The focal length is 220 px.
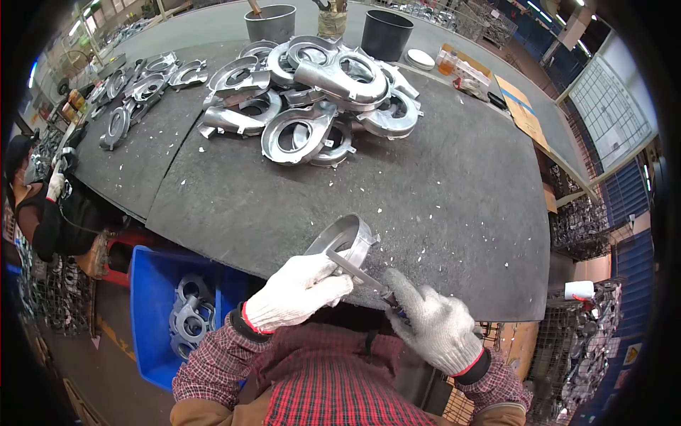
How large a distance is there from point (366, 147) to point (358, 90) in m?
0.16

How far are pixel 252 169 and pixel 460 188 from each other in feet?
1.71

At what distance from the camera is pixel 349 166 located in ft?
1.62

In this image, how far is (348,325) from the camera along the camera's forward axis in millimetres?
652

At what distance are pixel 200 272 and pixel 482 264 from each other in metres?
0.96

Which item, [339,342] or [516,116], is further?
[516,116]

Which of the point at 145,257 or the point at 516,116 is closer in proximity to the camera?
the point at 145,257

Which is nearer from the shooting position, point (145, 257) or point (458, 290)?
point (458, 290)

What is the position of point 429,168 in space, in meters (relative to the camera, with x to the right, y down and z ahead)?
(0.241, -0.115, 0.515)

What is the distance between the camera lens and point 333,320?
66.7 cm

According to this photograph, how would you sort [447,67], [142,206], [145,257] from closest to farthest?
[142,206]
[145,257]
[447,67]

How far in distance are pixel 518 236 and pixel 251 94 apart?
2.758ft

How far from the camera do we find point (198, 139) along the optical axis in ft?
1.60

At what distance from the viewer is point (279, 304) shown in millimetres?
236

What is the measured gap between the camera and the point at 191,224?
1.339 ft

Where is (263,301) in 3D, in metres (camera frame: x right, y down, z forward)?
(-0.089, 0.110, 0.248)

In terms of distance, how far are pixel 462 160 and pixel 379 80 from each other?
1.075 feet

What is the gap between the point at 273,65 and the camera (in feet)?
1.46

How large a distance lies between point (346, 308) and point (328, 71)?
648 mm

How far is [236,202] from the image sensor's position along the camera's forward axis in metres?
0.44

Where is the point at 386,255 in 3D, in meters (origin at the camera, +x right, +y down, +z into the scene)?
(0.105, 0.087, 0.435)

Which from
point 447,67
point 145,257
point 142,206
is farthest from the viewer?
point 447,67

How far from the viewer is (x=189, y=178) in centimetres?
44.9
